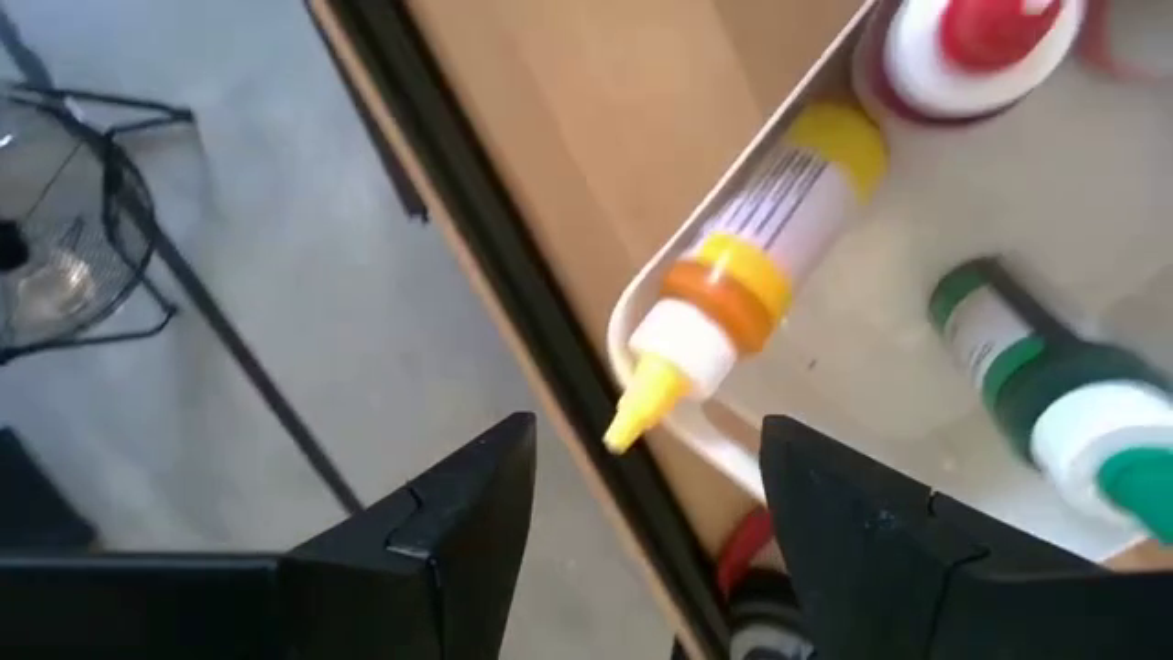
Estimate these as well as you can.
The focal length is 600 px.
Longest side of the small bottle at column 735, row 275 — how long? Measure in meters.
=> I make the small bottle at column 735, row 275 about 0.122 meters.
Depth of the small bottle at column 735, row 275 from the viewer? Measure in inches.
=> I'd estimate 6.0 inches.
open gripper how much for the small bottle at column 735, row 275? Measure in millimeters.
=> About 30 millimeters across.
